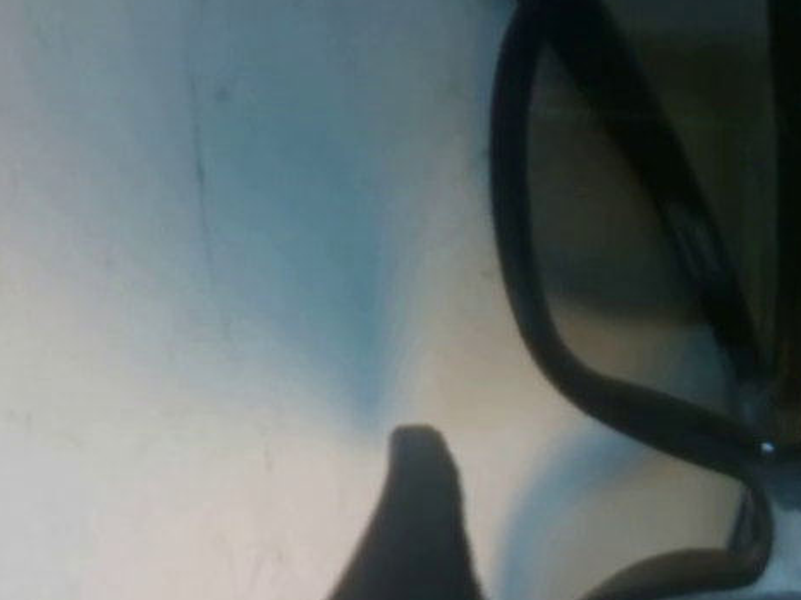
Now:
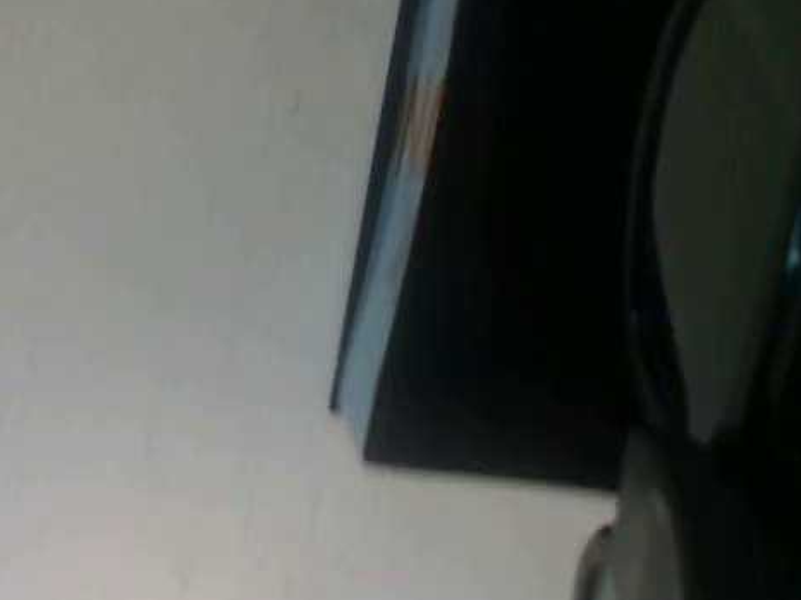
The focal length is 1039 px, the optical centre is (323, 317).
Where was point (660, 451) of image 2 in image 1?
on the gripper
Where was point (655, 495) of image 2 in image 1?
on the gripper
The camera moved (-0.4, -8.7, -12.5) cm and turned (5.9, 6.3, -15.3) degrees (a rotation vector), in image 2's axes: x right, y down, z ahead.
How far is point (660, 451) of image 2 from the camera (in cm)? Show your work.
Match in image 1: it moves with the camera, so can't triangulate
Estimated depth ≈ 11.2 cm
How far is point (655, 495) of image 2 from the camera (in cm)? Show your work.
Match in image 1: it moves with the camera, so can't triangulate
Estimated depth ≈ 11.3 cm
